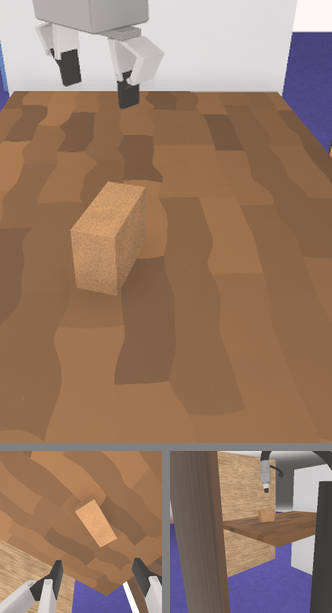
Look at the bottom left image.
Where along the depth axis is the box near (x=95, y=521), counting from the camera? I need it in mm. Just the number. 217
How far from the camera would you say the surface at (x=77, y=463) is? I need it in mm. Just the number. 237
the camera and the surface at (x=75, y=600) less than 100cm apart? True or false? False
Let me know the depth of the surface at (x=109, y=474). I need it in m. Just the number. 0.243
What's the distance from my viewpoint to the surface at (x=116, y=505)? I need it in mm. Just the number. 273
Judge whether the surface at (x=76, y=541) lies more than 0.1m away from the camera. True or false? True
